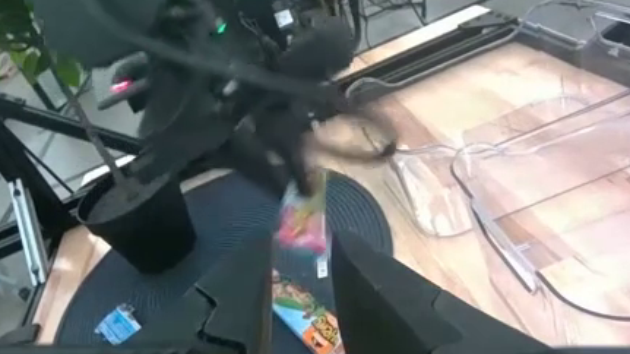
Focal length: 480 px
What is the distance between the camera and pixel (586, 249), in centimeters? Approx. 39.8 cm.
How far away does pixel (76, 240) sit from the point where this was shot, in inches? Approx. 26.0 in.
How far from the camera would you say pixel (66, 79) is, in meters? Approx. 0.432 m.
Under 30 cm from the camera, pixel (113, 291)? No.
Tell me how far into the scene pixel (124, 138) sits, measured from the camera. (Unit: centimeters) Approx. 63.7 cm.
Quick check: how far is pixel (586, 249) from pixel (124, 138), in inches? Approx. 21.4 in.
